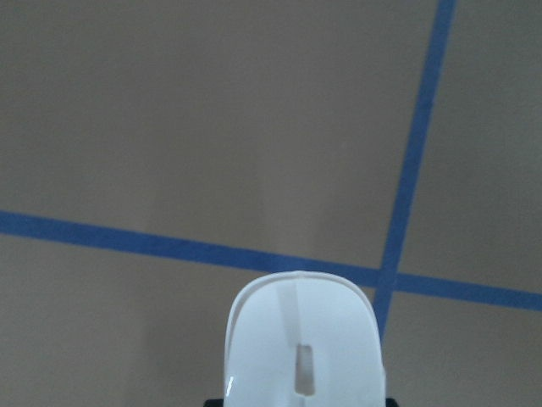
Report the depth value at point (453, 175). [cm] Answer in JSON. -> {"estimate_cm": 22.2}
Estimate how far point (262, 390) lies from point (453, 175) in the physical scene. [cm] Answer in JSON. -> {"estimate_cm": 15.6}
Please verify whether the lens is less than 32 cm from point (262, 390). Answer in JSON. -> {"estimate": true}
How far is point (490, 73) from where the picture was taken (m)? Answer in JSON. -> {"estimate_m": 0.224}
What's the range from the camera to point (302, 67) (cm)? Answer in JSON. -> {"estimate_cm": 20.6}
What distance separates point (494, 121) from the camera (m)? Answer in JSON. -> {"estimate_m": 0.225}
